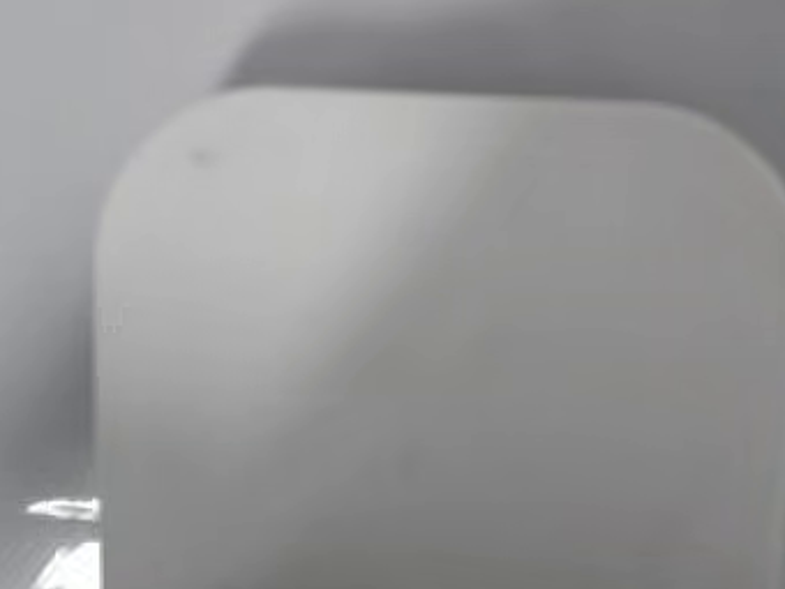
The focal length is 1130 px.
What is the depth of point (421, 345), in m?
0.098
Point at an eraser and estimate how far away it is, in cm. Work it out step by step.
Location: (446, 486)
Endpoints: (104, 572), (779, 582)
Size in the image = sqrt((779 - 104)^2 + (582 - 572)^2) = 675 px
Real size: about 6.1 cm
Depth = focal length * real size / size in the image = 1130 * 6.1 / 675 = 10.2 cm
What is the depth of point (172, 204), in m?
0.096
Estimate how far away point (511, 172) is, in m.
0.096
